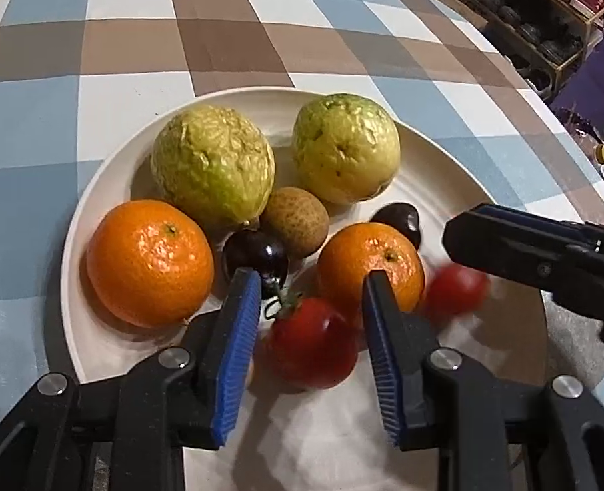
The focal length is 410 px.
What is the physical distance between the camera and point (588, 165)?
33.3 centimetres

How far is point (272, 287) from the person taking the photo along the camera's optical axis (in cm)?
14.6

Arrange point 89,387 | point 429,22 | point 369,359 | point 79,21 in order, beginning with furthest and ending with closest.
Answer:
1. point 429,22
2. point 79,21
3. point 369,359
4. point 89,387

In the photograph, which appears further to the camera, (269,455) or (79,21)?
(79,21)

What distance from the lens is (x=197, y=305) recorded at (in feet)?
0.431

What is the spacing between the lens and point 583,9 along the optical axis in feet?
3.509

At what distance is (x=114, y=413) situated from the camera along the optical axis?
0.231ft

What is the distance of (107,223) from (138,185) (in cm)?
3.8

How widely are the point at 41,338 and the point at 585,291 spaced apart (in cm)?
18.5

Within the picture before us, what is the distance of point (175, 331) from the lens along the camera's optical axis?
0.459 feet

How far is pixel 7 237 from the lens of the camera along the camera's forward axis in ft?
0.445

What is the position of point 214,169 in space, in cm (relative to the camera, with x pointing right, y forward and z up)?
(-3.0, 13.7, 2.5)

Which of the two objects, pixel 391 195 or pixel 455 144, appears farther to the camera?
pixel 455 144

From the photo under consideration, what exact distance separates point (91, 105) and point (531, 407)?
21.8cm

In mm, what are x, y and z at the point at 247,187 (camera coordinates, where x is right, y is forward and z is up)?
(-19, 143, 20)

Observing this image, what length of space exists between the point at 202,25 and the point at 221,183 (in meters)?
0.172

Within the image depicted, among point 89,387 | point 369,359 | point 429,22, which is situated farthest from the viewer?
point 429,22

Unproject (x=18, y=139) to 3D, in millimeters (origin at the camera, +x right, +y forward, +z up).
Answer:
(-137, 158, 44)

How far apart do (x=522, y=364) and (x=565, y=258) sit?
0.233ft

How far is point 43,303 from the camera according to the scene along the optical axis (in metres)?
0.131

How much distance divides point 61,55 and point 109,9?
64 mm

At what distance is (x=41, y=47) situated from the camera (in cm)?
18.9

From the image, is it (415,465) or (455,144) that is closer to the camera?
(415,465)
